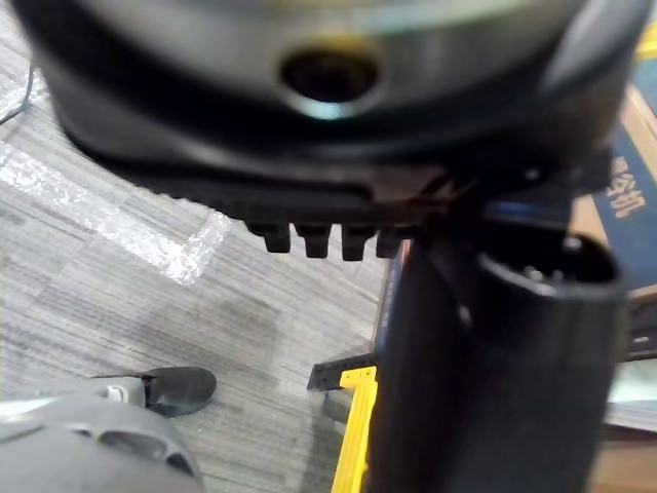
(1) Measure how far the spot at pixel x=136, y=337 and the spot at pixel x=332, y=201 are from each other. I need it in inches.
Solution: 23.2 inches.
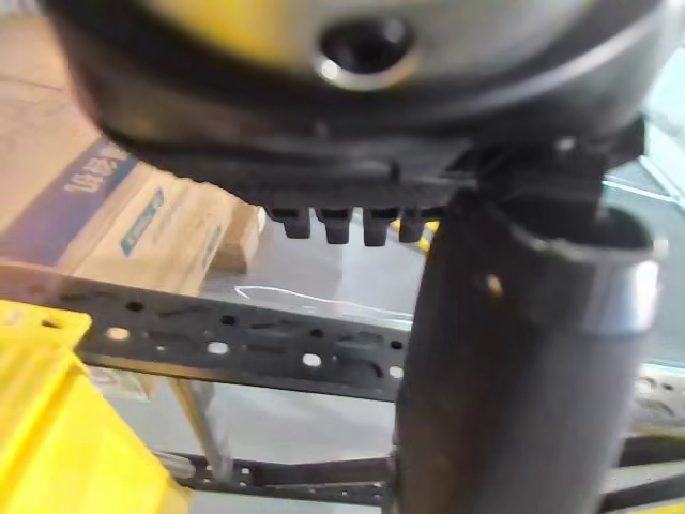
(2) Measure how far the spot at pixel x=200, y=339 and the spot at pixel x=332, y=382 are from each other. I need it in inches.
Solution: 3.4 inches.
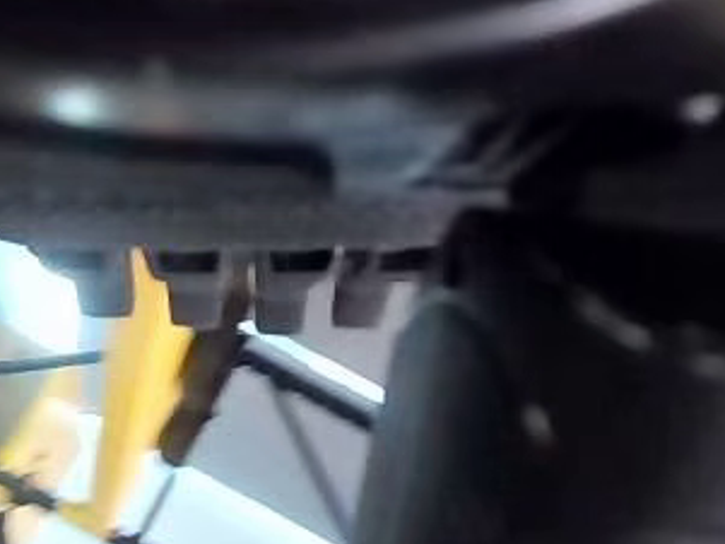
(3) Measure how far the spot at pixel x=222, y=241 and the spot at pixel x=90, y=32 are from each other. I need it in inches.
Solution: 1.1 inches.
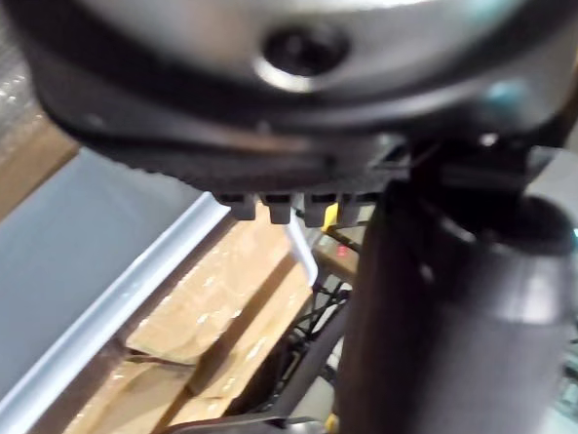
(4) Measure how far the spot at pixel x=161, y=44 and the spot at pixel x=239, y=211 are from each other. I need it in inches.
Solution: 2.7 inches.
